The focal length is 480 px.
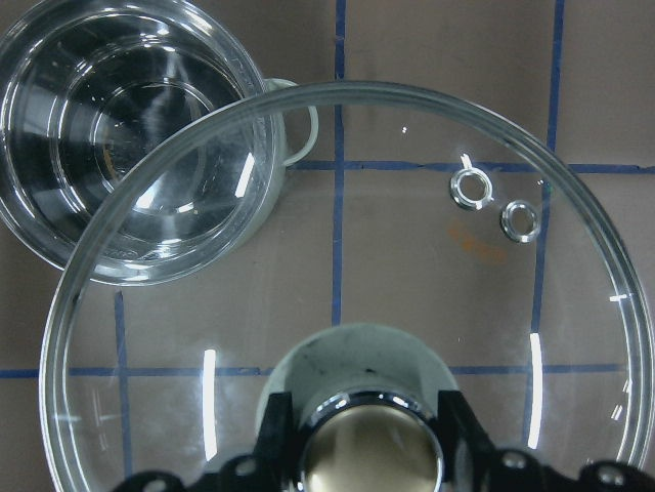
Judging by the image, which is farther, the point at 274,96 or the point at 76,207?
the point at 76,207

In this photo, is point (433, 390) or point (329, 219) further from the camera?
point (329, 219)

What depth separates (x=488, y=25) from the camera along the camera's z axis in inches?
19.98

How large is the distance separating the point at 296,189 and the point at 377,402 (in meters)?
0.408

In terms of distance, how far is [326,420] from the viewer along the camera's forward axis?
129mm

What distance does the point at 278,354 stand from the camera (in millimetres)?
548

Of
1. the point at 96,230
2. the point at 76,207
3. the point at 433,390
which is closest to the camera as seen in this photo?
the point at 433,390

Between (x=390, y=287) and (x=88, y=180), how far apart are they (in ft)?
1.098

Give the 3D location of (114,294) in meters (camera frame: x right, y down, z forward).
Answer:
(-0.235, 0.053, 0.518)

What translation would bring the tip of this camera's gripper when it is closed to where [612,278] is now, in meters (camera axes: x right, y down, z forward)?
(0.102, -0.045, 0.031)

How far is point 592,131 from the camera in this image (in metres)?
0.529

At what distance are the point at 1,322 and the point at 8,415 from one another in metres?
0.111

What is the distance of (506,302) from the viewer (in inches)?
21.69

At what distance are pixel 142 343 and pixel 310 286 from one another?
0.189m

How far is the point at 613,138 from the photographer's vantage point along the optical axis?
531 mm

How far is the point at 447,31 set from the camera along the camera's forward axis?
1.663 ft

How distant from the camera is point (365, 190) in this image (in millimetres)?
527

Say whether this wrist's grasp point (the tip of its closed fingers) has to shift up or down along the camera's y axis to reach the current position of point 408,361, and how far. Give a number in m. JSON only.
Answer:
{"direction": "up", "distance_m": 0.020}

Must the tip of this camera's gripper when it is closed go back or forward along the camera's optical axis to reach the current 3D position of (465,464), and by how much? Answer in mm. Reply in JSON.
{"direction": "back", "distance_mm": 35}

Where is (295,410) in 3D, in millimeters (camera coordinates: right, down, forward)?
(-10, 50, 144)

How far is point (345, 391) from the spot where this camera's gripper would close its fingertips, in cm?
2.9

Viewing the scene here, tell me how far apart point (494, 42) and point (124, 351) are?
518 mm

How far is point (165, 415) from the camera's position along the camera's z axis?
485mm

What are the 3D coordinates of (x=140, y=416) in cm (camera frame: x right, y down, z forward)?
(-19.1, 17.3, 48.2)

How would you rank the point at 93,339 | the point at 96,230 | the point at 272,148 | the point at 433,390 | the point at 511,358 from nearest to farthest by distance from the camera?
1. the point at 433,390
2. the point at 96,230
3. the point at 272,148
4. the point at 93,339
5. the point at 511,358

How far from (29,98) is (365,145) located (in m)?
0.317

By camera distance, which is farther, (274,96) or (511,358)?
(511,358)
